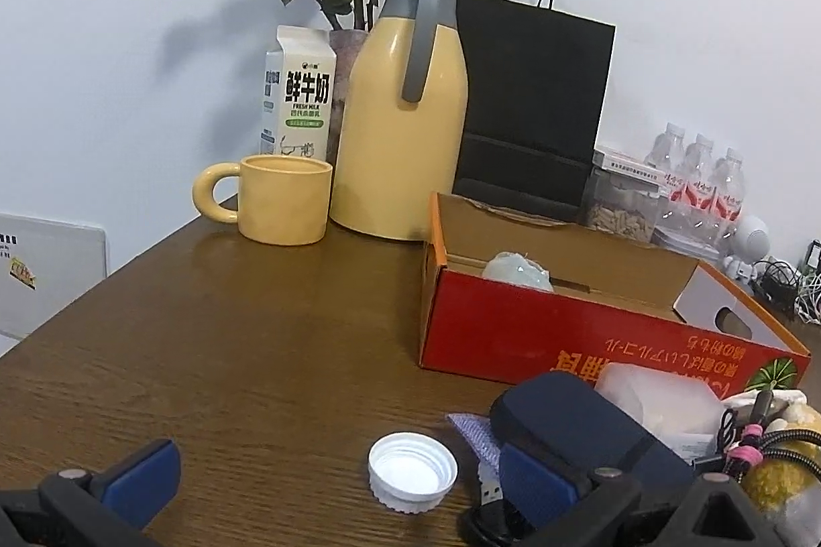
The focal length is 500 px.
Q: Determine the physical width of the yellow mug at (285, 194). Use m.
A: Around 0.142 metres across.
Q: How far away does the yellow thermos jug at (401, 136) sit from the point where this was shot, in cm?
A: 49.6 centimetres.
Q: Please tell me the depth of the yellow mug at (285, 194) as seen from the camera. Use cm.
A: Its depth is about 47.0 centimetres.
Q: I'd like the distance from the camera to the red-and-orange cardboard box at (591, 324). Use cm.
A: It's about 28.4 centimetres away.
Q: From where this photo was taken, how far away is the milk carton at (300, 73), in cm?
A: Around 56.3 centimetres.
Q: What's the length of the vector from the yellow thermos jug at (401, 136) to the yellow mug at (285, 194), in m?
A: Estimated: 0.139 metres.
